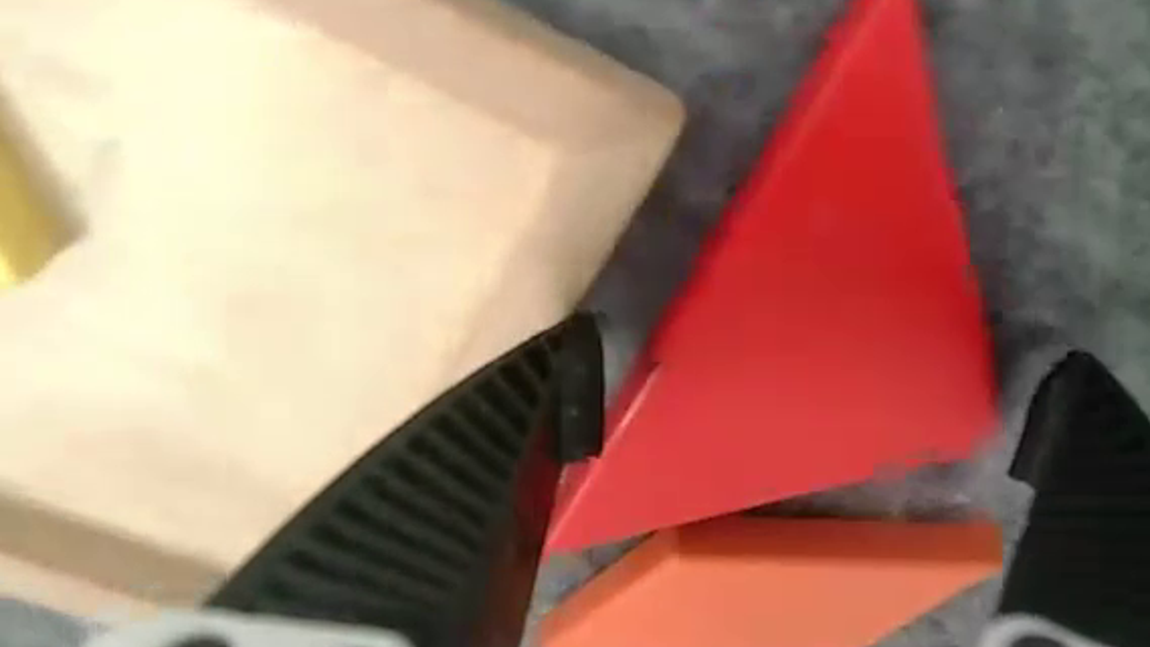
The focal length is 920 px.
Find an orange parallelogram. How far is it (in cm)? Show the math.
Location: (779, 605)
Edges: (576, 589), (947, 598)
Apparent size = √((947 − 576)² + (598 − 589)²) = 371 px
Real size ≈ 5.9 cm
Depth = focal length × real size ÷ apparent size = 920 × 5.9 ÷ 371 = 14.6 cm
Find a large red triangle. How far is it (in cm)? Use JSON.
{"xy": [839, 284], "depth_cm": 11.4}
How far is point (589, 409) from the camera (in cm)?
11.2
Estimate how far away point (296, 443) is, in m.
0.14
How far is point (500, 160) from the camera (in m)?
0.11
